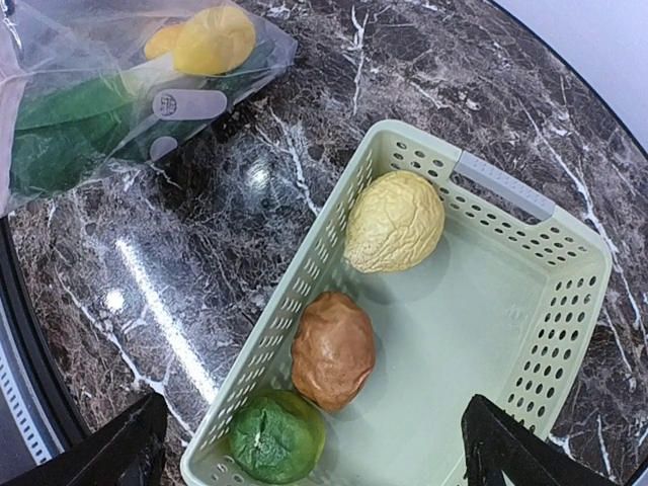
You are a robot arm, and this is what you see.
**Question:** Were the lemon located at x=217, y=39 and the brown potato swapped, would the camera then see the brown potato to the right or left of the lemon?
[A] left
[B] right
**Answer:** [A]

**Question:** Approaching the lemon to sweep it apart from the brown potato: come at it from the left or right, in camera terms?
[A] right
[B] left
**Answer:** [A]

**Question:** Suppose the image is mirrored top-to-bottom; is the lemon then positioned lower in it than the brown potato?
[A] no
[B] yes
**Answer:** [B]

